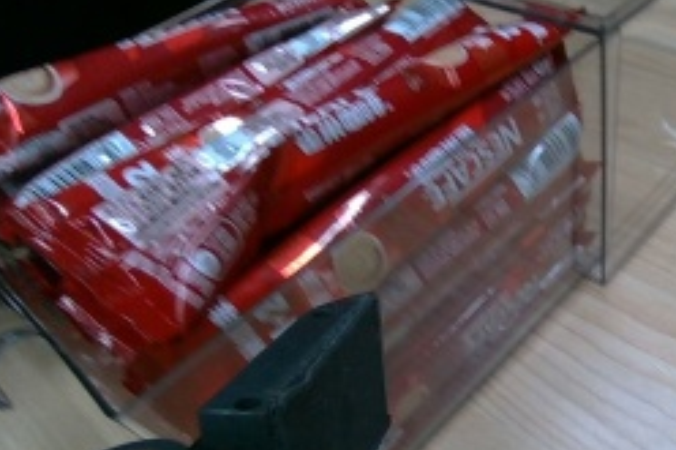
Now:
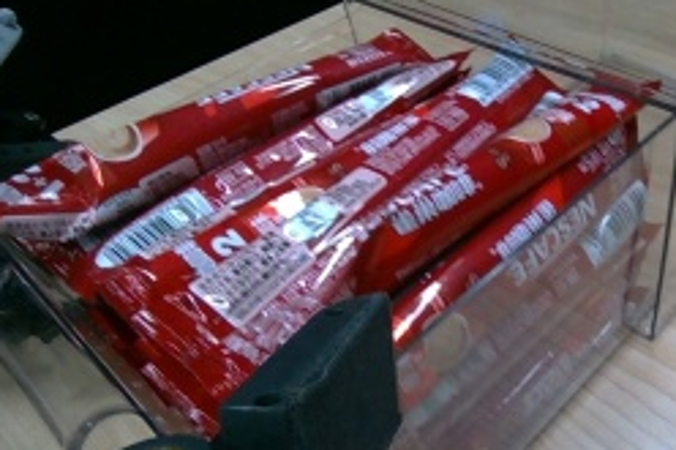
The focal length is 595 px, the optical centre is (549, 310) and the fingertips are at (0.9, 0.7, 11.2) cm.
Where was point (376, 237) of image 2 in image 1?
[278, 155]
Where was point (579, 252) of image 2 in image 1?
[507, 183]
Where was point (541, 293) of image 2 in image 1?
[467, 222]
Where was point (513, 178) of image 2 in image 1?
[428, 102]
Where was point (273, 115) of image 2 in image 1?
[200, 59]
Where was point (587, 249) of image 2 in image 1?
[516, 180]
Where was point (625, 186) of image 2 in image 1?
[555, 118]
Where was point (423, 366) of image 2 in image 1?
[335, 285]
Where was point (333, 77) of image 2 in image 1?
[262, 21]
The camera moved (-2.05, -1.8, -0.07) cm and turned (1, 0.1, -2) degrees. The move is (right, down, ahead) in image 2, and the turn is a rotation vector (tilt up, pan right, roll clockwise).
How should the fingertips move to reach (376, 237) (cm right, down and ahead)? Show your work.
In image 1: (278, 155)
Lens distortion: small
Corrected for the turn = (278, 155) rotated by (-1, -0.1, 2) degrees = (283, 157)
Disparity in x = 283 - 376 = -93 px
Pixels from centre = 283 - 549 = -266 px
Depth = (focal length * move right - pixels from centre * move ahead) / disparity = (595 * (-2.05) - (-266) * (-0.07)) / (-93) = (-1219.75 - 18.62) / (-93) = -1238.37 / (-93) = 13.3 cm
Right of the camera = (x - centre x) * depth / focal length = (376 - 549) * 13.3 / 595 = -3.9 cm
Down from the camera = (y - centre y) * depth / focal length = (237 - 310) * 13.3 / 595 = -1.6 cm
From the fingertips = (right, down, depth) - fingertips = (-3.9, -1.6, 13.3) - (0.9, 0.7, 11.2) = (-4.8, -2.3, 2.1) cm
Between the fingers? no
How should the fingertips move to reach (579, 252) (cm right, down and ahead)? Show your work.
In image 1: (507, 183)
Lens distortion: small
Corrected for the turn = (507, 183) rotated by (-1, -0.1, 2) degrees = (510, 192)
Disparity in x = 510 - 579 = -69 px
Pixels from centre = 510 - 549 = -39 px
Depth = (focal length * move right - pixels from centre * move ahead) / disparity = (595 * (-2.05) - (-39) * (-0.07)) / (-69) = (-1219.75 - 2.73) / (-69) = -1222.48 / (-69) = 17.7 cm
Right of the camera = (x - centre x) * depth / focal length = (579 - 549) * 17.7 / 595 = 0.9 cm
Down from the camera = (y - centre y) * depth / focal length = (252 - 310) * 17.7 / 595 = -1.7 cm
From the fingertips = (right, down, depth) - fingertips = (0.9, -1.7, 17.7) - (0.9, 0.7, 11.2) = (0.0, -2.4, 6.5) cm
Between the fingers? no
